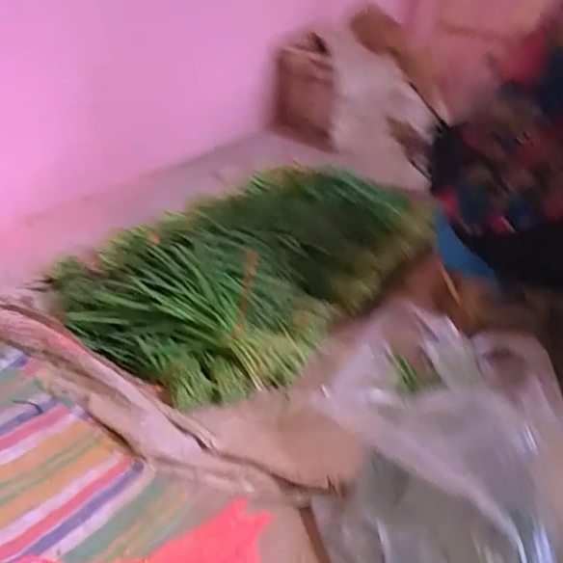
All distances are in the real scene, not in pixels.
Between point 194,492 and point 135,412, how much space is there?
20.4 centimetres

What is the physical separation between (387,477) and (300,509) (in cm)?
15.7

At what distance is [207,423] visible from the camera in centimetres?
112.4

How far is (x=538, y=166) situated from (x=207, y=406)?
2.594 feet

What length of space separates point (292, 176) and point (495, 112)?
0.882m

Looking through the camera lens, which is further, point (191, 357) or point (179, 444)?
point (191, 357)

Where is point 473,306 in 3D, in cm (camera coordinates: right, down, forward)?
(47.5, 6.1, 145.4)

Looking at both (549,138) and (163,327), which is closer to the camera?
(549,138)

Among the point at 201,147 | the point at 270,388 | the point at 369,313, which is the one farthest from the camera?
the point at 201,147

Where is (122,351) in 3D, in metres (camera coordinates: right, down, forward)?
(-0.341, 0.150, 1.266)

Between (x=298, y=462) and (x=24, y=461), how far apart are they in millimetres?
488

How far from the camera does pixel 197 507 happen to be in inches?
39.54

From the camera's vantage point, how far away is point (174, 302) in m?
1.273

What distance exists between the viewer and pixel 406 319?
52.30 inches

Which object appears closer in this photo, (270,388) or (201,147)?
(270,388)

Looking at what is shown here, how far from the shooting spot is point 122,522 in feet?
3.118

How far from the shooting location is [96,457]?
1.066m

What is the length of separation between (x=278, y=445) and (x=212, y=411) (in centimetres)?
15.9

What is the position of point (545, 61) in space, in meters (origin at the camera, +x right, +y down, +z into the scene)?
(0.454, -0.380, 1.014)

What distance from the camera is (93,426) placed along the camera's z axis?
3.613 ft

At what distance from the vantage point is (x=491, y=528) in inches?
31.43

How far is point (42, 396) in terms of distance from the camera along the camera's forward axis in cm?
117.3

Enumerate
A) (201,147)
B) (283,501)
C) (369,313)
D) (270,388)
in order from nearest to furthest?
(283,501) < (270,388) < (369,313) < (201,147)
